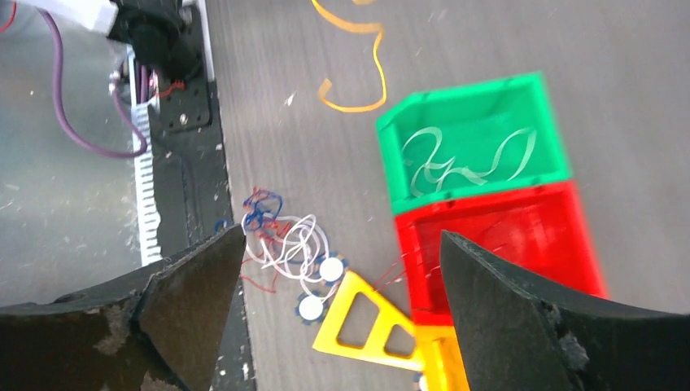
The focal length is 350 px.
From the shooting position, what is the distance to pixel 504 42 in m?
0.471

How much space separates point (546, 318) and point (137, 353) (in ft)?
0.284

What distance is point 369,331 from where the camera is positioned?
413mm

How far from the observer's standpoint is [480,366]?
4.12 inches

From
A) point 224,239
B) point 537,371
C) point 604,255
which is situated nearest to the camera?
point 537,371

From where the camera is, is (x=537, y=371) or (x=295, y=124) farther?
(x=295, y=124)

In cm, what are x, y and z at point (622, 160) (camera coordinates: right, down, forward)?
(33.7, -4.4, 42.7)

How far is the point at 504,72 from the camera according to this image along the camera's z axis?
463 millimetres

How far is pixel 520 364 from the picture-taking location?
0.081 m

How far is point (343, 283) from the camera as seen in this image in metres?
0.414

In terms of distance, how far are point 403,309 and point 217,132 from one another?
1.106 feet

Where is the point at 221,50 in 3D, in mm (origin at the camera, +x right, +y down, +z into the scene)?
(-182, -213, 510)

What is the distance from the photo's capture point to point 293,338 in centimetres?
42.1

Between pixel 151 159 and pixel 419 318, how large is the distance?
0.406 metres

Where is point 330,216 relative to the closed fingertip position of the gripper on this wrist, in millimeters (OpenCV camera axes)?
(-17, 8, 297)

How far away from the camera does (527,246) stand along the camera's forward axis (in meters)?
0.414

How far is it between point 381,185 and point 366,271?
10.9cm

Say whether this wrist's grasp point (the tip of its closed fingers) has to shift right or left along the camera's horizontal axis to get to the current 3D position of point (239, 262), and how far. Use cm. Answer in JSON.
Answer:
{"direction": "left", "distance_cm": 4.2}

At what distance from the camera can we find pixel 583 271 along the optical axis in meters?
0.338

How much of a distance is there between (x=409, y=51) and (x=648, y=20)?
1.025 feet

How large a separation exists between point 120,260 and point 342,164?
316 millimetres

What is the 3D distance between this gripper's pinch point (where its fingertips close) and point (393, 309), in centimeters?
28.2

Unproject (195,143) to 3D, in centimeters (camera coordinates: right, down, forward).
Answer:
(-20.8, -7.3, 48.2)

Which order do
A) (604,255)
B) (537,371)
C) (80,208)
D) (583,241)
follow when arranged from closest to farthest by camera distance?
(537,371)
(583,241)
(604,255)
(80,208)

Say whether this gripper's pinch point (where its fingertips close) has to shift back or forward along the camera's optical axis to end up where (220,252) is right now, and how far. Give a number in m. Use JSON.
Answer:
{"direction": "back", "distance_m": 0.025}

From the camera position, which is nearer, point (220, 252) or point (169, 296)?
point (169, 296)

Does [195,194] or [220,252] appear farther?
[195,194]
